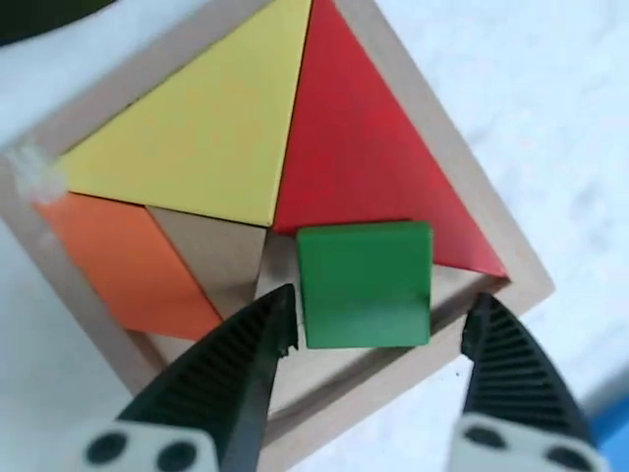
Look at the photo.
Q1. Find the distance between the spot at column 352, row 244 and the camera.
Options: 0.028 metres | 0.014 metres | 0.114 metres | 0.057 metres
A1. 0.114 metres

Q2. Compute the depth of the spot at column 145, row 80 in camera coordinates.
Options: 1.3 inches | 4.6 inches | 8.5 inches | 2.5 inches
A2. 4.6 inches

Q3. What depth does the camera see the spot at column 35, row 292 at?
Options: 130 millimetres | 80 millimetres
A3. 130 millimetres

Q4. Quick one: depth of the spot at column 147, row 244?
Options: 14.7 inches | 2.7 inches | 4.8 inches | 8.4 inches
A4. 4.8 inches

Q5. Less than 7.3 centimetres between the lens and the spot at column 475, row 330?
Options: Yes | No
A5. No

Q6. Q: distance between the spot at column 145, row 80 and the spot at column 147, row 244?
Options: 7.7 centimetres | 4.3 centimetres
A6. 4.3 centimetres

